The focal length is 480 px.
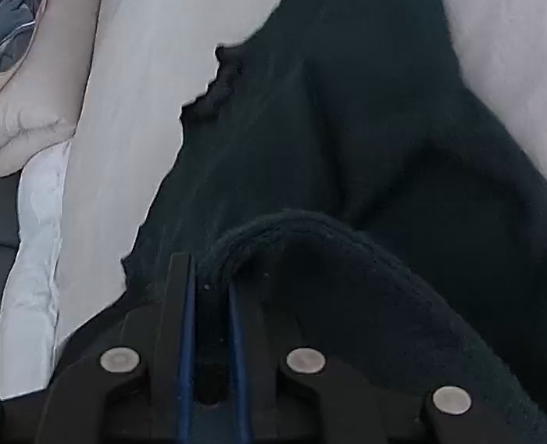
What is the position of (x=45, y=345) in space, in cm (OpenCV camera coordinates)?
(-56.5, 33.7, 110.9)

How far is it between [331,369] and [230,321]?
0.031m

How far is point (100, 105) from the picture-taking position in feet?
3.323

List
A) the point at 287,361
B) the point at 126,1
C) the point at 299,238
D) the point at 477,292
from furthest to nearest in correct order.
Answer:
the point at 126,1
the point at 477,292
the point at 299,238
the point at 287,361

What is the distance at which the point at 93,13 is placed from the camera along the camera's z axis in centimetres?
136.4

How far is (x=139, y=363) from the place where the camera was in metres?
0.080

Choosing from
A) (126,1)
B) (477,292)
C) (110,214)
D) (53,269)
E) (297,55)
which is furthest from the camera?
(53,269)

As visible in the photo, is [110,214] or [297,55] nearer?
[297,55]

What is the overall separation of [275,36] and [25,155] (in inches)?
55.19

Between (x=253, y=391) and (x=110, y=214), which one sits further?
(x=110, y=214)

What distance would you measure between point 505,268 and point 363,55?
0.134 m

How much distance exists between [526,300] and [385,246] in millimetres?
82

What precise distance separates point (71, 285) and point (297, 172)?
863 millimetres

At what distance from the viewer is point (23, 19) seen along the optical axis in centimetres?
115.4

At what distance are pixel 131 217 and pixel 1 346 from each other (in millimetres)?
849

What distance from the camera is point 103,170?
86.0cm

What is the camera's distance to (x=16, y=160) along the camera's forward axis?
1.493 metres

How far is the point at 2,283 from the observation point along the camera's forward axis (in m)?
1.495

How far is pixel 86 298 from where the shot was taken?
2.758 ft

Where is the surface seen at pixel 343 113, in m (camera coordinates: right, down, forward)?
(0.038, -0.057, 0.252)

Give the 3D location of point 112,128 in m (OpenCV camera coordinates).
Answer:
(-0.305, -0.173, 0.861)

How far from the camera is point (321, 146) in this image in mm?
262

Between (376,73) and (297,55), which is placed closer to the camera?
(376,73)
